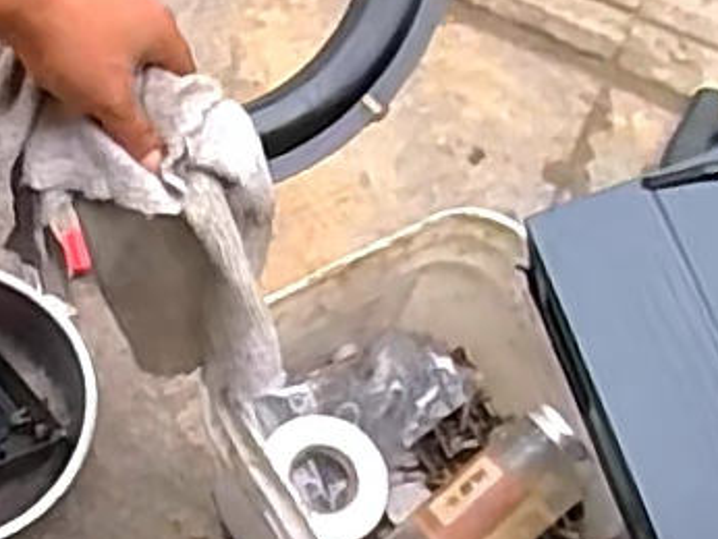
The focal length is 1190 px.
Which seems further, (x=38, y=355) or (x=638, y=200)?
(x=38, y=355)

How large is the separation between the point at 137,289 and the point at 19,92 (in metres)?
0.130

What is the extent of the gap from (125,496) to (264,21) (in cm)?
42.4

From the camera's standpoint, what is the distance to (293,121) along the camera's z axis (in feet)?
1.934

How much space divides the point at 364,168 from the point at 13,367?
1.052ft

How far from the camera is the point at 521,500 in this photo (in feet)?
2.162

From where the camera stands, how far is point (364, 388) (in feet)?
2.498

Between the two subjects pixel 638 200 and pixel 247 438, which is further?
pixel 247 438

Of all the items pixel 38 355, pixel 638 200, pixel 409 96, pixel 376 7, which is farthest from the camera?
pixel 409 96

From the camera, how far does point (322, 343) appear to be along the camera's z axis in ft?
2.420

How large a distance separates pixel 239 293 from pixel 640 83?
58.1 centimetres

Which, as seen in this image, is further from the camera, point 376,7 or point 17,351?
point 17,351

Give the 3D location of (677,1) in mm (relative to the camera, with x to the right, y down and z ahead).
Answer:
(266, -226, 1105)

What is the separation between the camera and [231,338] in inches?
23.14

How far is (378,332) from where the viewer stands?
30.46 inches

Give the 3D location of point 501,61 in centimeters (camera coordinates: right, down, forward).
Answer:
(11.2, -16.8, 102.9)

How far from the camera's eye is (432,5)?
2.016 feet

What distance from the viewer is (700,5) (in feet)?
3.636

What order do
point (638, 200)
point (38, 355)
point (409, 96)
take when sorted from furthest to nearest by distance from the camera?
point (409, 96) > point (38, 355) > point (638, 200)

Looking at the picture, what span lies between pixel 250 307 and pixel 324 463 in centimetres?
17.4

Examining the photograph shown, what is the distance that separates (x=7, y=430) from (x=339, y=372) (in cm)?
22.3

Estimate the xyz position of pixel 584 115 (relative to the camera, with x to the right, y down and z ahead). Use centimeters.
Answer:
(17.8, -12.3, 102.7)

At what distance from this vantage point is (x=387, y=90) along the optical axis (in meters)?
0.605
